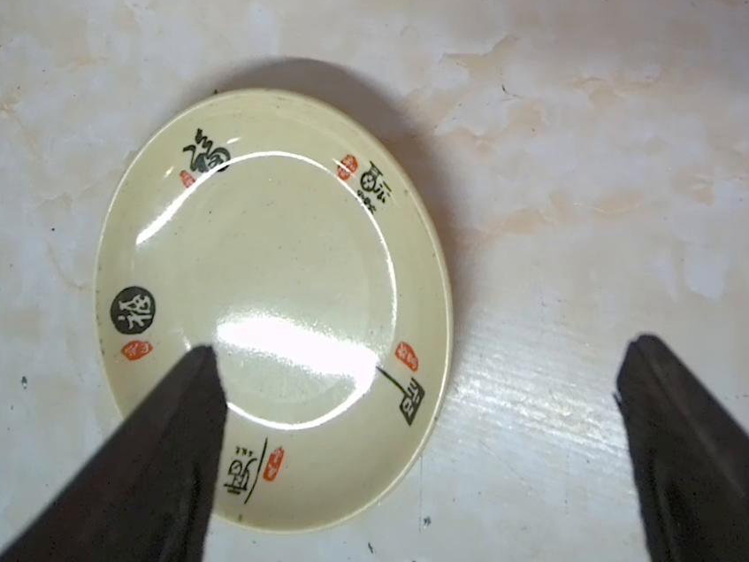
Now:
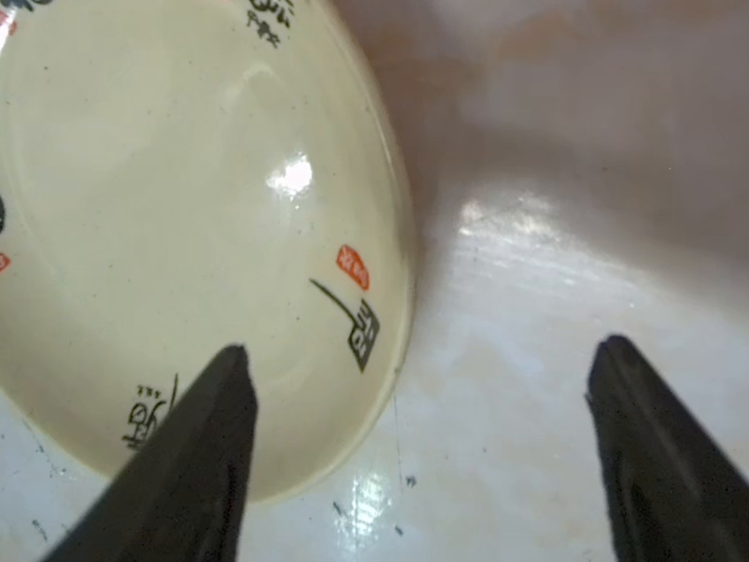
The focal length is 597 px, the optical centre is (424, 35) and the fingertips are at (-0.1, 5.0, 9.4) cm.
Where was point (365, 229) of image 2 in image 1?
[418, 331]
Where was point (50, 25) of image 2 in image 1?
[220, 185]
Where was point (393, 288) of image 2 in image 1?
[435, 368]
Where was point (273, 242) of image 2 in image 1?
[353, 339]
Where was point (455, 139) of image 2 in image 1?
[476, 277]
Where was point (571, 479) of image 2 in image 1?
[535, 511]
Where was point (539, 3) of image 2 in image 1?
[526, 203]
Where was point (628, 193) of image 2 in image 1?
[571, 315]
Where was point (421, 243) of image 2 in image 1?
[454, 342]
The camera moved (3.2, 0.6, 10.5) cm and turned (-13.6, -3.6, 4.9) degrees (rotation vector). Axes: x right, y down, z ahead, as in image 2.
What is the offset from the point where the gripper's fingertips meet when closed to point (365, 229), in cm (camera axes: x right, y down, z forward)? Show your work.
Same point in image 1: (418, 331)
Lens distortion: small
Without the rotation = (418, 331) rotated by (13.6, 3.6, -4.9) degrees = (472, 169)
Shift in x = 472 - 365 = 107 px
Pixels from centre = 472 - 424 = 48 px
Depth = (focal length * move right - pixels from centre * move ahead) / shift = (597 * 3.2 - 48 * 10.5) / 107 = (1910.4 - 504) / 107 = 1406.4 / 107 = 13.1 cm
Right of the camera ~ -1.3 cm
Down from the camera ~ 4.0 cm
From the fingertips = (right, down, depth) - fingertips = (-1.3, 4.0, 13.1) - (-0.1, 5.0, 9.4) = (-1.2, -1.0, 3.7) cm
Between the fingers? no
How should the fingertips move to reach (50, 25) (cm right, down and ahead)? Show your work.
Same point in image 1: (220, 185)
Lens distortion: small
Without the rotation = (220, 185) rotated by (13.6, 3.6, -4.9) degrees = (274, 53)
Shift in x = 274 - 50 = 224 px
Pixels from centre = 274 - 424 = -150 px
Depth = (focal length * move right - pixels from centre * move ahead) / shift = (597 * 3.2 - (-150) * 10.5) / 224 = (1910.4 - (-1575)) / 224 = 3485.4 / 224 = 15.6 cm
Right of the camera = (x - centre x) * depth / focal length = (50 - 424) * 15.6 / 597 = -9.8 cm
Down from the camera = (y - centre y) * depth / focal length = (25 - 35) * 15.6 / 597 = -0.3 cm
From the fingertips = (right, down, depth) - fingertips = (-9.8, -0.3, 15.6) - (-0.1, 5.0, 9.4) = (-9.7, -5.3, 6.2) cm
Between the fingers? no
